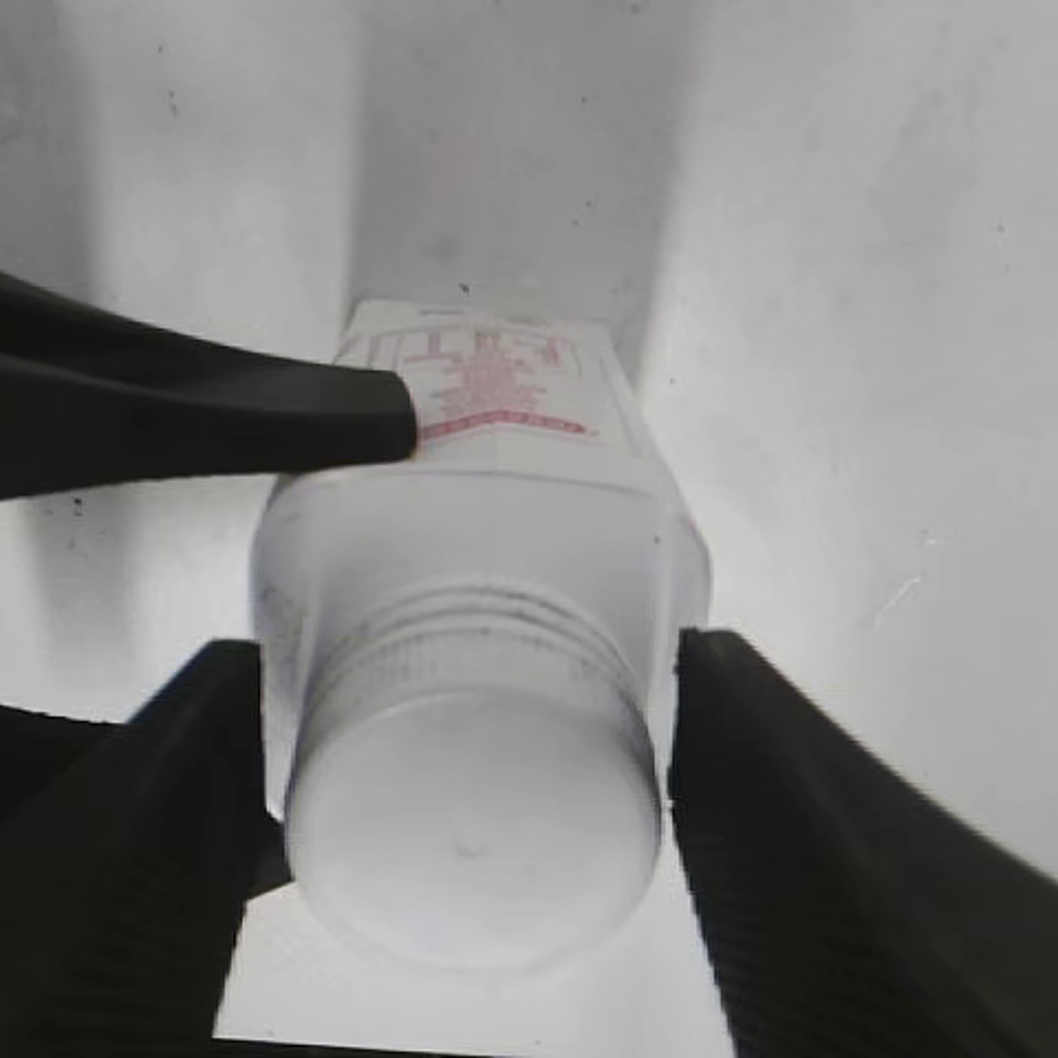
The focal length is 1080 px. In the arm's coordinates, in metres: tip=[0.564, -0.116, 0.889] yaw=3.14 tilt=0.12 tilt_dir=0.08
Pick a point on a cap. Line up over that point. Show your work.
Cap: pixel (472, 827)
Spot straight below the gripper: (471, 716)
Error right in the picture ≈ 0.002 m
Error up in the picture ≈ -0.001 m
Picture right, in the arm's axes = (cos(yaw), sin(yaw)) = (cos(3.14), sin(3.14)) = (-1.000, 0.002)
Picture up, in the arm's axes = (-sin(yaw), cos(yaw)) = (-0.002, -1.000)
Move = error right · picture right + error up · picture up = 0.002 · (-1.000, 0.002) + (-0.001) · (-0.002, -1.000) = (-0.002, 0.001) m
New position = tip + move = (0.564, -0.116) + (-0.002, 0.001) = (0.562, -0.115) m
Distance to move = √((-0.002)² + 0.001²) = 0.002 m
Already lined up (within 0.02 m)? 0.002 < 0.02, so yes
